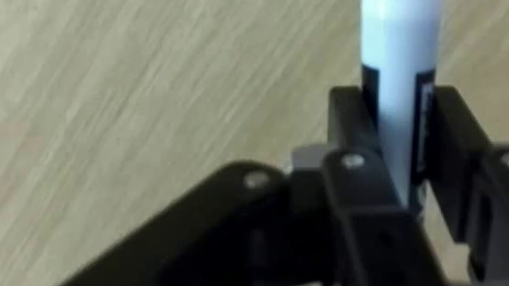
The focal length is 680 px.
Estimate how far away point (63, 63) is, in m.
0.308
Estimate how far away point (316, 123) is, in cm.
29.2
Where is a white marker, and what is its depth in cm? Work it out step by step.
Pixel: (400, 2)
Endpoints: (363, 96), (431, 98)
Span in the image = √((431 − 363)² + (98 − 96)²) = 68 px
True span ≈ 1.5 cm
Distance = focal length × true span ÷ span in the image = 680 × 1.5 ÷ 68 = 15.0 cm
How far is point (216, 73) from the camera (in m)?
0.295
